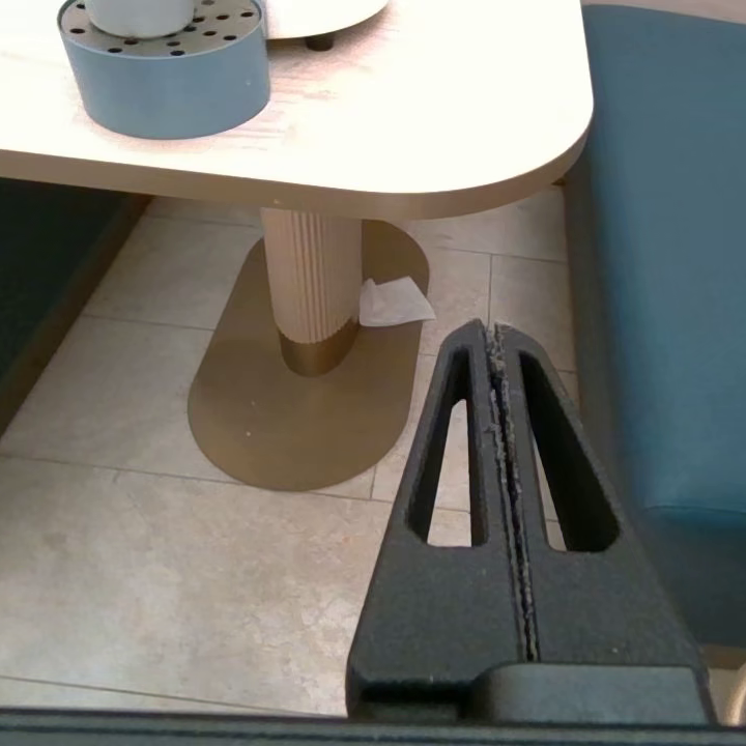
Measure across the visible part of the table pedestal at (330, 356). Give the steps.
Real span: about 38.0 cm
Edge pixels: (212, 338), (414, 369)
Span in pixels = sqrt((414 - 212)^2 + (369 - 338)^2) = 204 px
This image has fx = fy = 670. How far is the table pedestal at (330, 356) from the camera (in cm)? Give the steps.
Depth = focal length * real span / span in pixels = 670 * 38.0 / 204 = 124.8 cm
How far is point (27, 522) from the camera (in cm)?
98.0
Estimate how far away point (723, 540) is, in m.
0.638
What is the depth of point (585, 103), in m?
0.476
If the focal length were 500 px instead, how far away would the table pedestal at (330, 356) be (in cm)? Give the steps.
Depth = focal length * real span / span in pixels = 500 * 38.0 / 204 = 93.1 cm
